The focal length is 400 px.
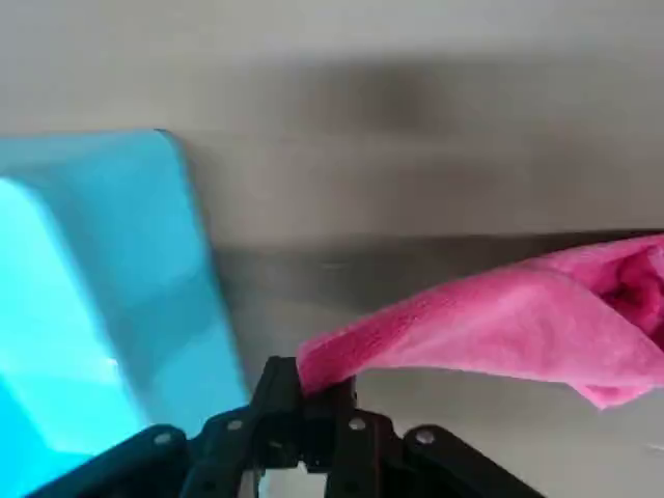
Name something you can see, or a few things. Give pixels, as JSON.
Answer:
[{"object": "rag", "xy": [498, 327]}]

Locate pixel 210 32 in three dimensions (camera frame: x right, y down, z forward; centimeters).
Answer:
(-5.8, -10.2, 18.3)

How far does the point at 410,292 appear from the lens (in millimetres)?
239

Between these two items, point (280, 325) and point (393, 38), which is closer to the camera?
point (393, 38)

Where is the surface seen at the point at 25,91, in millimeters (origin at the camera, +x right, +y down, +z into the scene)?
(-164, -86, 211)

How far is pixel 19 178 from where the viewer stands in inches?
4.87

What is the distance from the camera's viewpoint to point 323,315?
0.845 ft

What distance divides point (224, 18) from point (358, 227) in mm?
119

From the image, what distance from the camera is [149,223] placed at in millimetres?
187

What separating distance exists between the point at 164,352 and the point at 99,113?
0.130 m

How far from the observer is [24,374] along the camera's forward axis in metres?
0.337

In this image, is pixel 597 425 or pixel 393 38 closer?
pixel 393 38

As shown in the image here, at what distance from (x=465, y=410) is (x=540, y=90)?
212mm

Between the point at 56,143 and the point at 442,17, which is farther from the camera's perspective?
the point at 56,143

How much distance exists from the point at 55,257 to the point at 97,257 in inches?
0.74

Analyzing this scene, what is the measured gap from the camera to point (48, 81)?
20.7cm

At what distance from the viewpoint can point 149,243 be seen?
18.7 centimetres

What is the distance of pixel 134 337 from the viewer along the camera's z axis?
0.567ft
